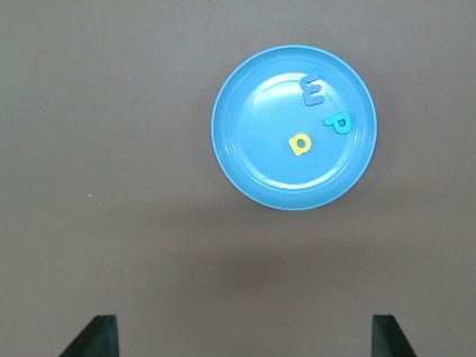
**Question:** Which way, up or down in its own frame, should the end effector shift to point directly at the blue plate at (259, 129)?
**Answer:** Up

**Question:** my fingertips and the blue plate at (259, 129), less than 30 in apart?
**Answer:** Yep

